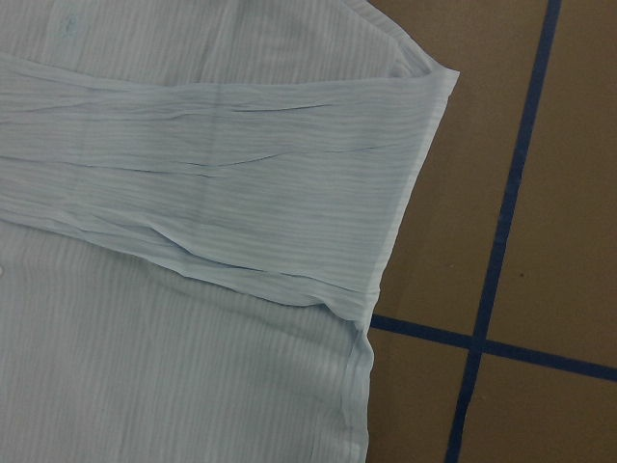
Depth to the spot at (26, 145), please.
approx. 12.7 inches
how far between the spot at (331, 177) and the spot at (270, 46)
approx. 4.2 inches
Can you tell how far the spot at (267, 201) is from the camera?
approx. 12.9 inches
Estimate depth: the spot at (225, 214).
approx. 12.8 inches
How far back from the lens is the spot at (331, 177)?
approx. 12.8 inches
